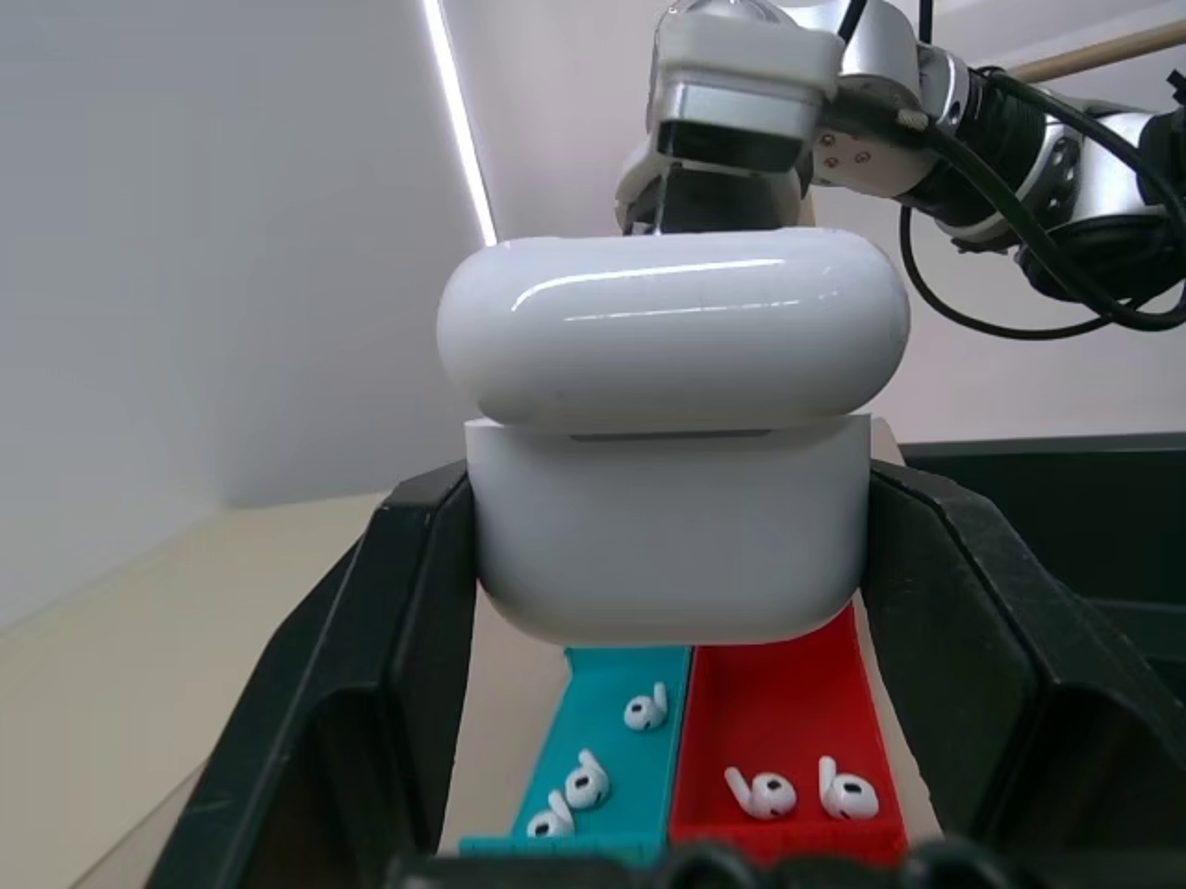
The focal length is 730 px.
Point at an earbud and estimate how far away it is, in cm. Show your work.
Pixel: (771, 797)
Opposite edges: (732, 791), (796, 800)
Size in the image = sqrt((796 - 732)^2 + (800 - 791)^2) = 65 px
True size ≈ 2.3 cm
Depth = focal length * true size / size in the image = 730 * 2.3 / 65 = 25.8 cm
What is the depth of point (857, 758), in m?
0.276
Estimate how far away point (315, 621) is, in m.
0.065
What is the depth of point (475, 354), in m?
0.075
